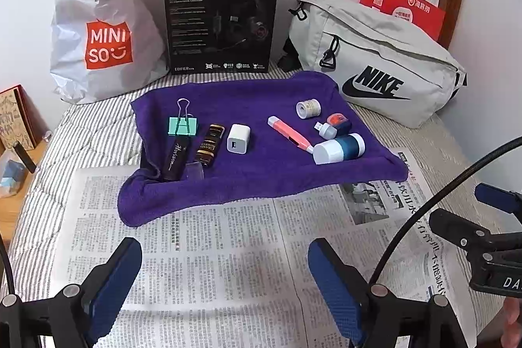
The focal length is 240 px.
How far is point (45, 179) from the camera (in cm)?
30.6
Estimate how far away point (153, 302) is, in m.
0.209
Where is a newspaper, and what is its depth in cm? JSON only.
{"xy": [225, 324], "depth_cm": 19.5}
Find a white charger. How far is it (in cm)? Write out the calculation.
Position in the image: (238, 137)
Opposite edges: (235, 152), (241, 124)
Size in pixels = sqrt((241 - 235)^2 + (152 - 124)^2) = 29 px
True size: about 4.0 cm
Distance = focal length * true size / size in pixels = 240 * 4.0 / 29 = 33.1 cm
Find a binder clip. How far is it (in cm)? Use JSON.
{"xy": [184, 125], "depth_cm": 34.8}
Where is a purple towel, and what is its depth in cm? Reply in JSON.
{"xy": [256, 176], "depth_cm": 26.7}
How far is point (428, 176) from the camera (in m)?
0.317
